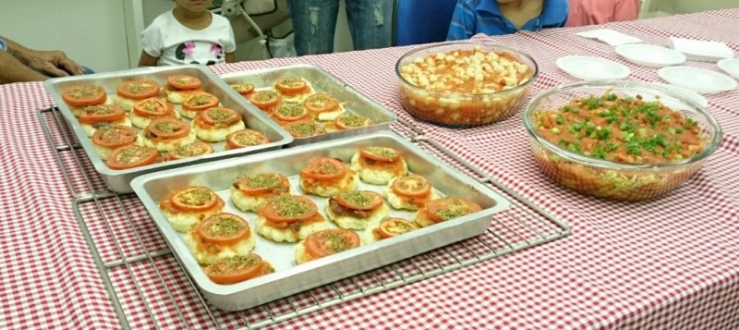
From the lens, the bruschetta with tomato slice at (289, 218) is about 43.5 in away.
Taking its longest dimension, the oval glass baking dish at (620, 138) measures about 9.5 in.
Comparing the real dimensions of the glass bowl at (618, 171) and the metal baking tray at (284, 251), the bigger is the metal baking tray.
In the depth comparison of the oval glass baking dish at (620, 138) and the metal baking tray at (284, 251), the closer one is the metal baking tray.
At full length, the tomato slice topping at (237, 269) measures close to 2.7 in.
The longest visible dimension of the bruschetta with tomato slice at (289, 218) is 2.9 in.
